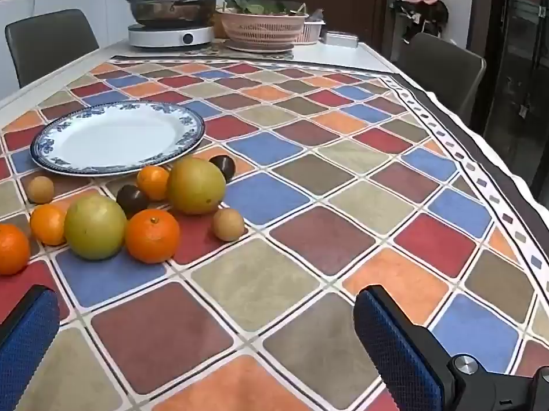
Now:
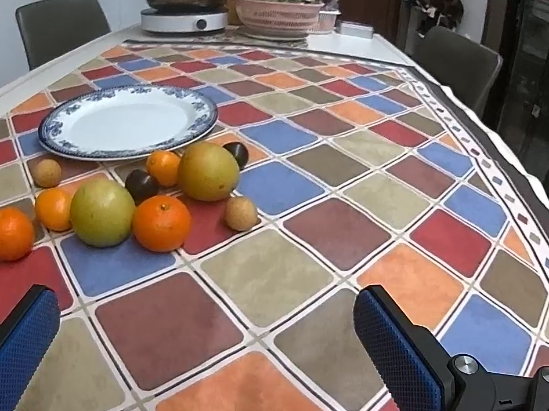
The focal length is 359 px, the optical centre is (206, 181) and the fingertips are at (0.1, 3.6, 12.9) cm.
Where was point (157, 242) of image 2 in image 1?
[148, 254]
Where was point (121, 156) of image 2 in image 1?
[111, 172]
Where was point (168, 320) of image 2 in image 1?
[160, 328]
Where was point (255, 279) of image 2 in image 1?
[243, 286]
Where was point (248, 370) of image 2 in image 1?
[239, 373]
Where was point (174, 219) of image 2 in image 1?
[164, 232]
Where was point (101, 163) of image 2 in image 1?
[92, 179]
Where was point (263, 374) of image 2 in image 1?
[254, 377]
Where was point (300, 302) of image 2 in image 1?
[287, 307]
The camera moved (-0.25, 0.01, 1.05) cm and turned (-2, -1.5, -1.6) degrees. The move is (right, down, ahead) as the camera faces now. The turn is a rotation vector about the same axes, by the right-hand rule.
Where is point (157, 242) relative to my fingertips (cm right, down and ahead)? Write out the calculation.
Match in image 1: (148, 254)
Lens distortion: small
Corrected for the turn = (148, 254) rotated by (2, 1.5, 1.6) degrees = (156, 239)
Shift in y = 239 - 242 = -3 px, too small to triangulate
Depth by eye: about 23.5 cm
Right of the camera = (x - centre x) * depth / focal length = (157 - 206) * 23.5 / 359 = -3.2 cm
Down from the camera = (y - centre y) * depth / focal length = (242 - 181) * 23.5 / 359 = 4.0 cm
From the fingertips = (right, down, depth) - fingertips = (-3.2, 4.0, 23.5) - (0.1, 3.6, 12.9) = (-3.3, 0.4, 10.6) cm
Is that point where the fingertips would close? no
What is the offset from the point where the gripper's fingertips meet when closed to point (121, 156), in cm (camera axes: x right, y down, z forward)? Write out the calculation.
Match in image 1: (111, 172)
Lens distortion: small
Corrected for the turn = (111, 172) rotated by (2, 1.5, 1.6) degrees = (121, 157)
Shift in y = 157 - 156 = 1 px, too small to triangulate
Depth by eye: about 33.1 cm
Right of the camera: about -8.1 cm
Down from the camera: about -2.4 cm
From the fingertips = (right, down, depth) - fingertips = (-8.1, -2.4, 33.1) - (0.1, 3.6, 12.9) = (-8.2, -6.0, 20.2) cm
Is that point where the fingertips would close? no
